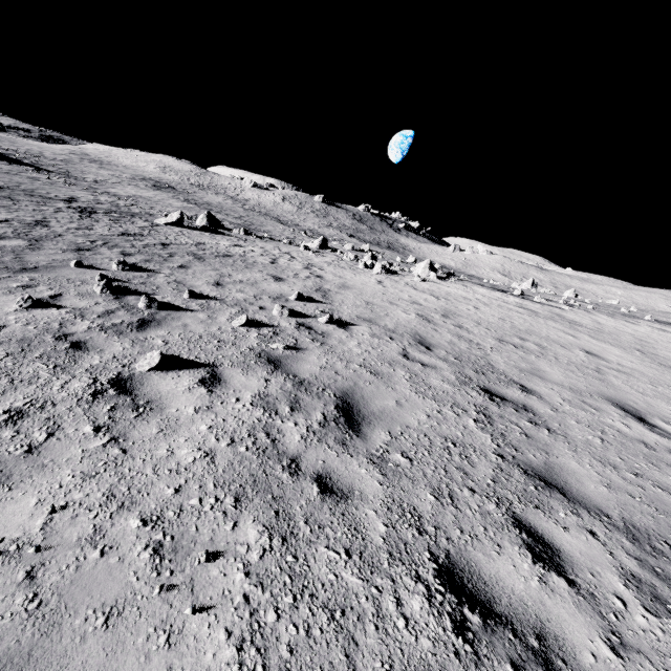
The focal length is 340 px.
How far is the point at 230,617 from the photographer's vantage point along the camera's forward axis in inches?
81.1

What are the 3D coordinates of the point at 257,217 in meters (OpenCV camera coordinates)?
(-12.92, -19.51, 55.50)

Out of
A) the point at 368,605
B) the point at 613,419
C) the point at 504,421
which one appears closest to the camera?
the point at 368,605

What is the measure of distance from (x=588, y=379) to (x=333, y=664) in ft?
27.5

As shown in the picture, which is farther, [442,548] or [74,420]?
[74,420]

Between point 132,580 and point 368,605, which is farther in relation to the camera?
point 368,605

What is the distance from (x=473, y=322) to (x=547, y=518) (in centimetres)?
835

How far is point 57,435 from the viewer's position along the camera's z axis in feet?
10.3

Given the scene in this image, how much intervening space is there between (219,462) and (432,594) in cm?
208

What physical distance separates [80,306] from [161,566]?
567 cm

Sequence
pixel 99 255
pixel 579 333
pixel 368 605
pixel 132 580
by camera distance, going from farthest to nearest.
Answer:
pixel 579 333 → pixel 99 255 → pixel 368 605 → pixel 132 580

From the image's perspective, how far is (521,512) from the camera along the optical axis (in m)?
3.45

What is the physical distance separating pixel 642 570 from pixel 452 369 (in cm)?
407

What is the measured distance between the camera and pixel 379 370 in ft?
19.9

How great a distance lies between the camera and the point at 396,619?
2.25 metres

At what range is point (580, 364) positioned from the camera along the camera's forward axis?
28.7 feet

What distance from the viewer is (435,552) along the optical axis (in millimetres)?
2797

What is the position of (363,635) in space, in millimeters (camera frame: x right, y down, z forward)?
(175, 1896, 2117)

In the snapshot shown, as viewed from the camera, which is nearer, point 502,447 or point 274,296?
point 502,447

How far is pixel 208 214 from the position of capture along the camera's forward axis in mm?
28578

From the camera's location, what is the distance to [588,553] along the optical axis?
3.13 metres

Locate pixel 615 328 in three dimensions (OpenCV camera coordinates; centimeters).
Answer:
(1129, -27, 1351)

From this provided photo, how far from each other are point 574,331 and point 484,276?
62700 millimetres
